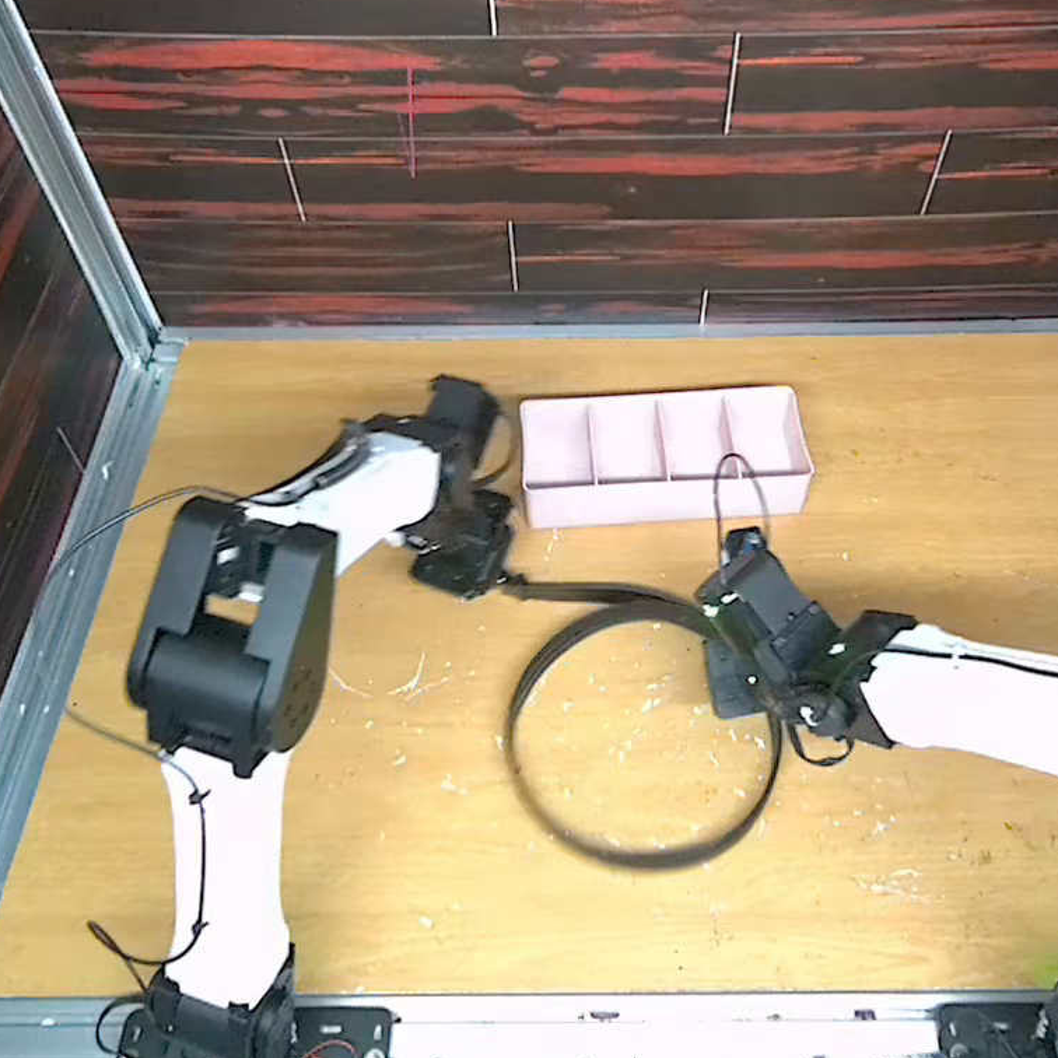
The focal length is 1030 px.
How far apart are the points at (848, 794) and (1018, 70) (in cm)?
70.6
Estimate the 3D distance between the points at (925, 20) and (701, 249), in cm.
33.1
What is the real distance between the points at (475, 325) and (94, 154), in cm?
45.0
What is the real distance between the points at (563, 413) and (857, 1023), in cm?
62.3
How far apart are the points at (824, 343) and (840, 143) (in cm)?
26.1
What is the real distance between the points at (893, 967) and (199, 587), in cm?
60.9
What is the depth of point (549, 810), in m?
0.87
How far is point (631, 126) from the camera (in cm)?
102.2
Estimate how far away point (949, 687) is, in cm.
58.6
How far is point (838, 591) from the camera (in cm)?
101.8
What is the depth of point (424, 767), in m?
0.90
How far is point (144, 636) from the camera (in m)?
0.56
